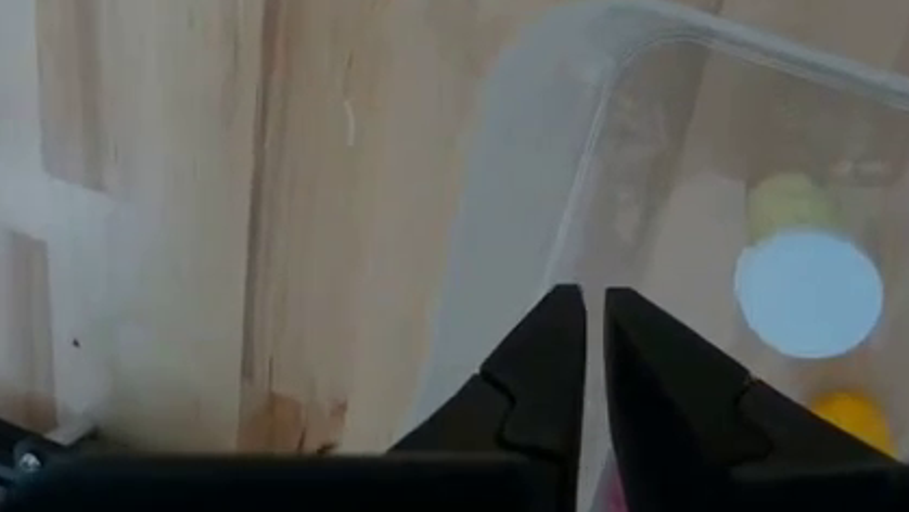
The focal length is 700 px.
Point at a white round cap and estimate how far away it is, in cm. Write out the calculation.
Position in the image: (810, 291)
Opposite edges: (736, 292), (881, 292)
Size in the image = 881 − 736 = 145 px
True size ≈ 2.8 cm
Distance = focal length × true size / size in the image = 700 × 2.8 / 145 = 13.5 cm
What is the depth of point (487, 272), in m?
0.233
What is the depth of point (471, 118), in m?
0.219
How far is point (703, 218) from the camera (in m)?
0.209
